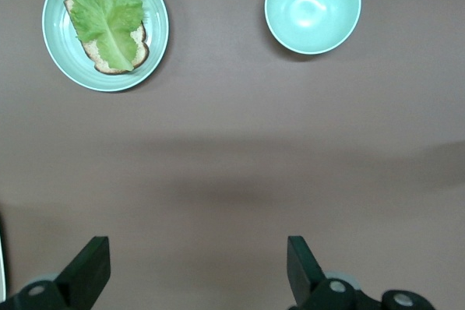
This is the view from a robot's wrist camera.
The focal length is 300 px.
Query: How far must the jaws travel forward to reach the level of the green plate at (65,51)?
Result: Roughly 335 millimeters.
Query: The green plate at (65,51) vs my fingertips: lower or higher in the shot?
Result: The green plate at (65,51) is higher in the shot.
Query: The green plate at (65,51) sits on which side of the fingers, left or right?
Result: For the green plate at (65,51), it's left.
